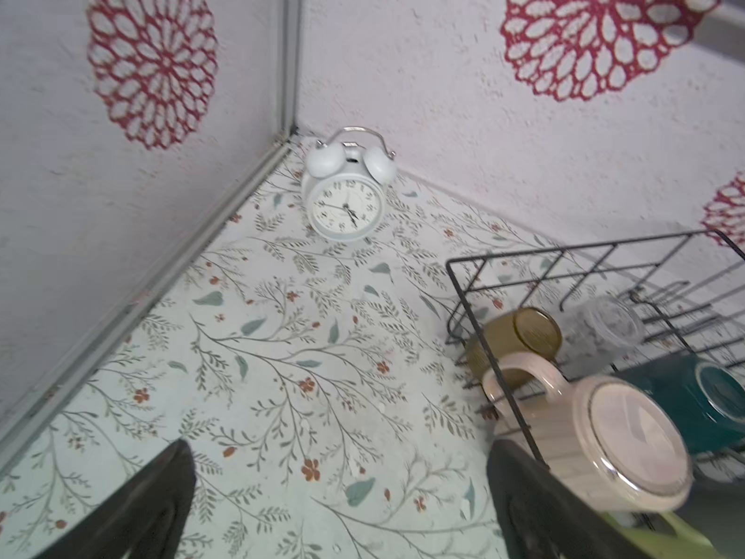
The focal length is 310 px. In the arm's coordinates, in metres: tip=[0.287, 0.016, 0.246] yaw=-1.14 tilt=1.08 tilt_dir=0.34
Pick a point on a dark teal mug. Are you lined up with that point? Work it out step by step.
Dark teal mug: pixel (692, 387)
Spot straight below the gripper: (305, 493)
Gap right in the picture ≈ 0.304 m
Gap up in the picture ≈ 0.065 m
Picture right, in the arm's axes = (cos(yaw), sin(yaw)) = (cos(-1.14), sin(-1.14)) = (0.418, -0.909)
Picture up, in the arm's axes = (-sin(yaw), cos(yaw)) = (0.909, 0.418)
Move = gap right × picture right + gap up × picture up = 0.304 × (0.418, -0.909) + 0.065 × (0.909, 0.418) = (0.186, -0.249) m
Goal = tip + move = (0.287, 0.016) + (0.186, -0.249) = (0.473, -0.233) m
Distance to move = √(0.186² + (-0.249)²) = 0.311 m
Lined up (within 0.02 m)? 0.311 ≥ 0.02, so no
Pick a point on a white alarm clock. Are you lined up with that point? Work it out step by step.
White alarm clock: pixel (348, 174)
Spot straight below the gripper: (305, 493)
Gap right in the picture ≈ 0.020 m
Gap up in the picture ≈ 0.283 m
Picture right, in the arm's axes = (cos(yaw), sin(yaw)) = (cos(-1.14), sin(-1.14)) = (0.418, -0.909)
Picture up, in the arm's axes = (-sin(yaw), cos(yaw)) = (0.909, 0.418)
Move = gap right × picture right + gap up × picture up = 0.020 × (0.418, -0.909) + 0.283 × (0.909, 0.418) = (0.266, 0.100) m
Goal = tip + move = (0.287, 0.016) + (0.266, 0.100) = (0.553, 0.116) m
Distance to move = √(0.266² + 0.100²) = 0.284 m
Lined up (within 0.02 m)? 0.284 ≥ 0.02, so no
